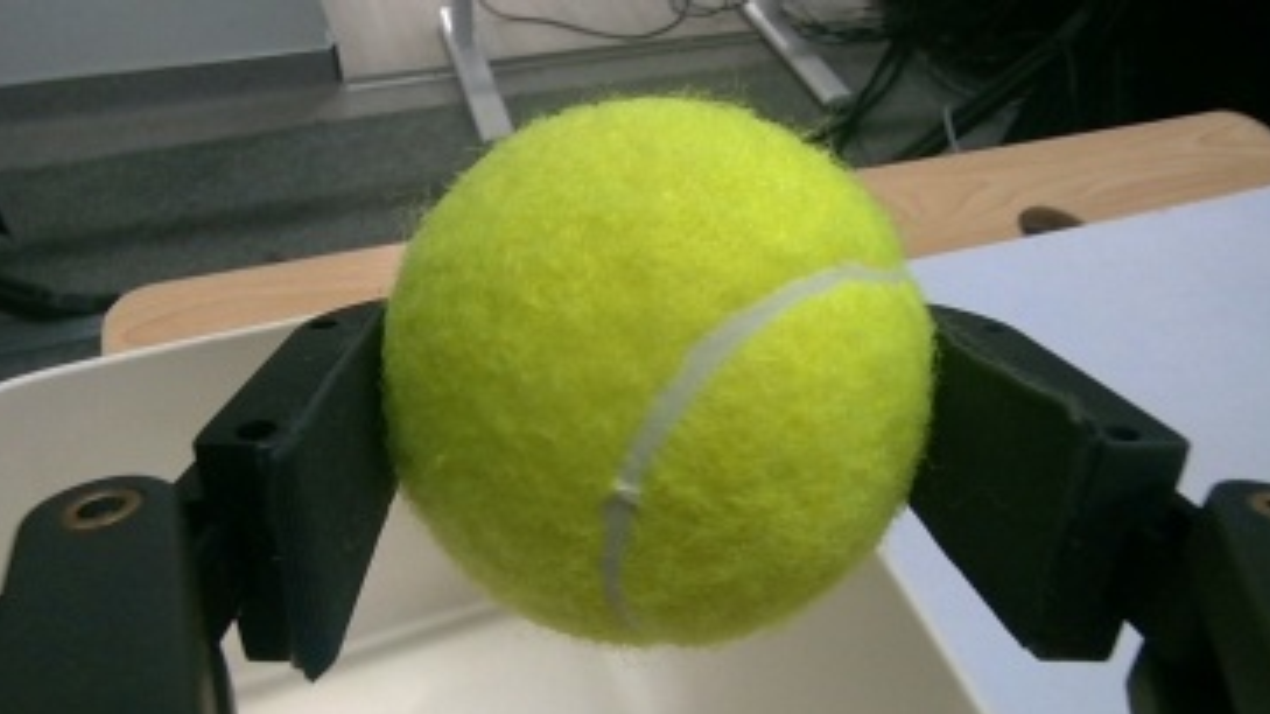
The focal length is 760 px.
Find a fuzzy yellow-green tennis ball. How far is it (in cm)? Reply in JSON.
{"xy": [655, 348], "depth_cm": 7.8}
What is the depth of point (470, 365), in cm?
8.5
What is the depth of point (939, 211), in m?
0.48
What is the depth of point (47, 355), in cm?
113.8
